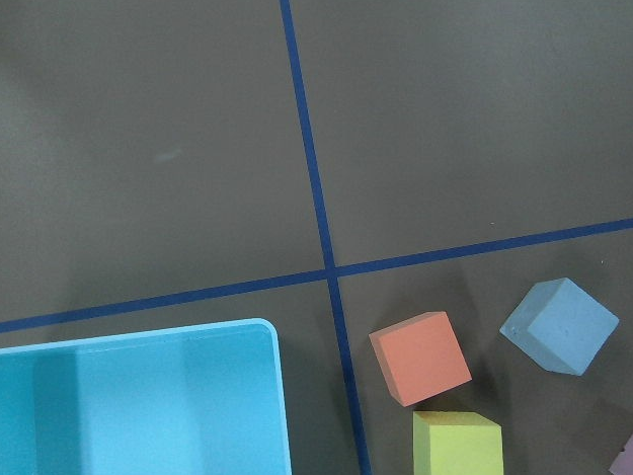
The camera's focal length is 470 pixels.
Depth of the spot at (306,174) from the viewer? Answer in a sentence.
The spot at (306,174) has a depth from the camera of 473 mm.

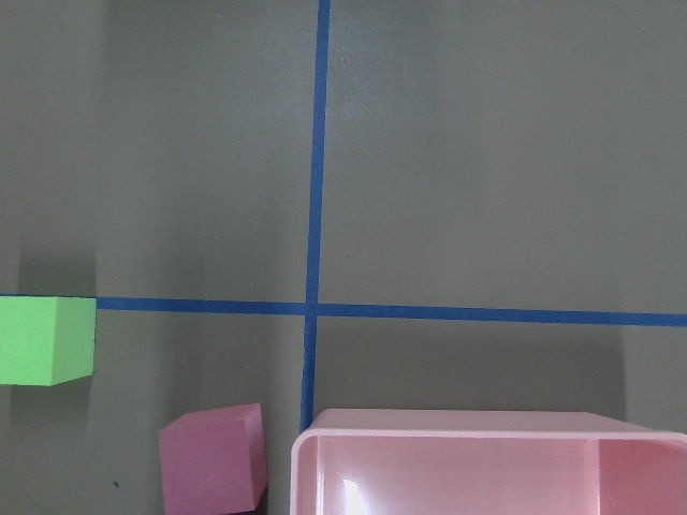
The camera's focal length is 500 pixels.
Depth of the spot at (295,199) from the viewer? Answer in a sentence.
The spot at (295,199) has a depth from the camera of 414 mm.

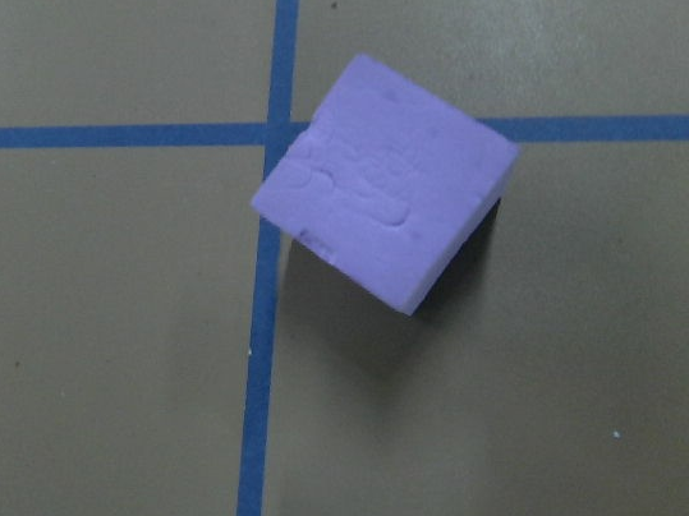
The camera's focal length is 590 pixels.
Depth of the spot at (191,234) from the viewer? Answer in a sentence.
The spot at (191,234) has a depth from the camera of 243 mm.

